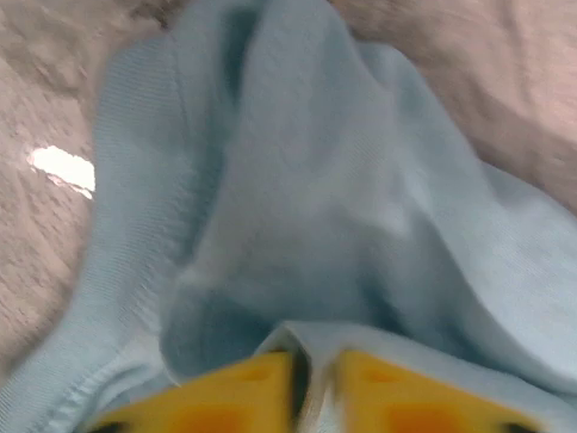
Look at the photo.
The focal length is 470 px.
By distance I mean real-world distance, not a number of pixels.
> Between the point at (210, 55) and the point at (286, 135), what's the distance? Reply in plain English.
Around 2 centimeters, point to point.
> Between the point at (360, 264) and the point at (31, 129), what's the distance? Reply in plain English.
Around 9 centimeters, point to point.
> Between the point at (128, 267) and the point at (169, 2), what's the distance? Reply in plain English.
Around 7 centimeters, point to point.
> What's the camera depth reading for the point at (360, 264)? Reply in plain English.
That's 12 centimeters.
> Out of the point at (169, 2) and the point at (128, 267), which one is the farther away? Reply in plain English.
The point at (128, 267).
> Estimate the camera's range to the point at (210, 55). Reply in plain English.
10 centimeters.
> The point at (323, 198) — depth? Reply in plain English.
I'd say 11 centimeters.
